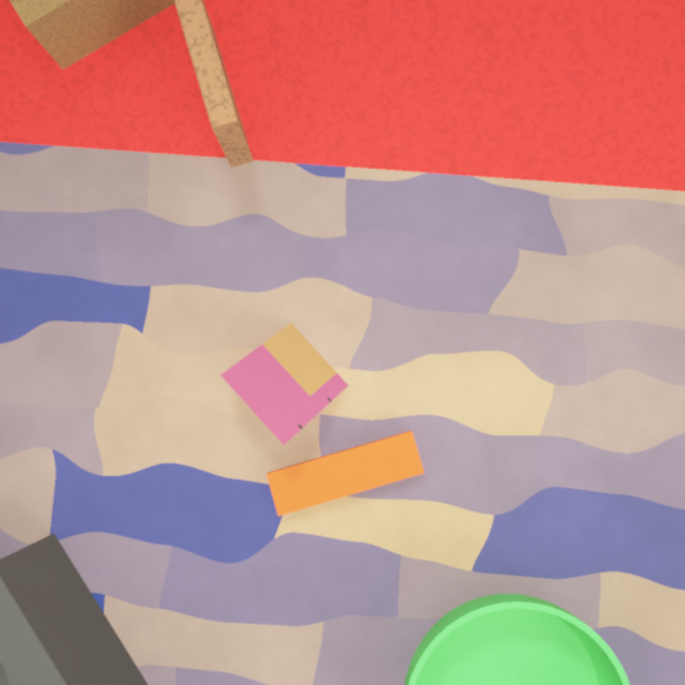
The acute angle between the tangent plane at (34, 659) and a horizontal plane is 0 degrees.
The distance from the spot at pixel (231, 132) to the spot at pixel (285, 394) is 14 centimeters.
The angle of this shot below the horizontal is 86 degrees.
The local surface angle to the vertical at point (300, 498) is 90 degrees.
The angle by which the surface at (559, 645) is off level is 0 degrees.
